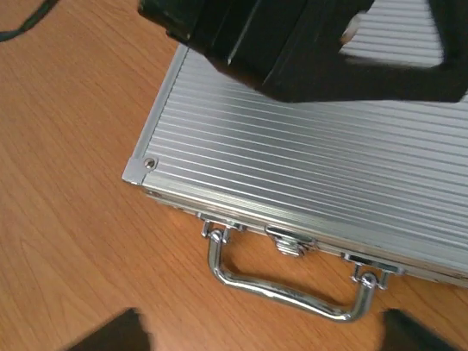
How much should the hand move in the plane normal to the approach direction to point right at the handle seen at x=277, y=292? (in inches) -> Right 0.3in, down 2.6in.
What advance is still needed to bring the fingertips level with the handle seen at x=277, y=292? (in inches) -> 3.7in.
